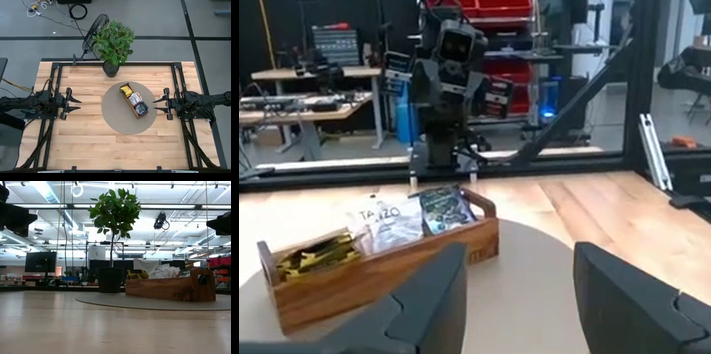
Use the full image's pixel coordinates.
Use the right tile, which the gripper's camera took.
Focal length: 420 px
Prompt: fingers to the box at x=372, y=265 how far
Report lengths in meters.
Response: The box at x=372, y=265 is 0.316 m away.

